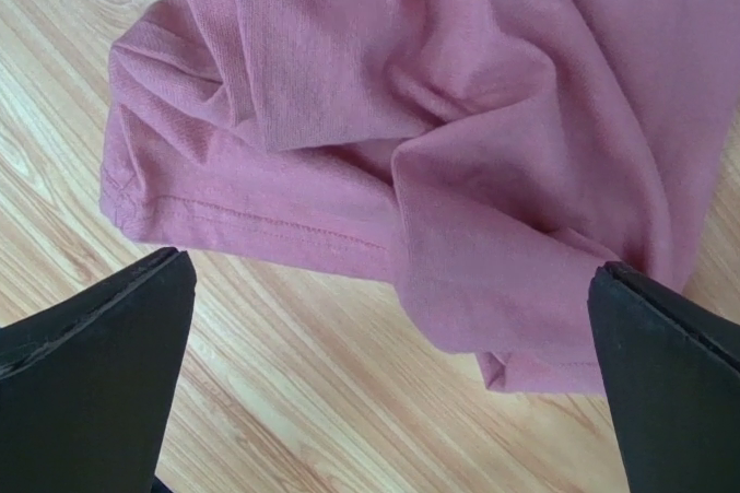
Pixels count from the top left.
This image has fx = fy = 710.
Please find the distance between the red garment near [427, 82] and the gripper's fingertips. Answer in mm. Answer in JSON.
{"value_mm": 95}

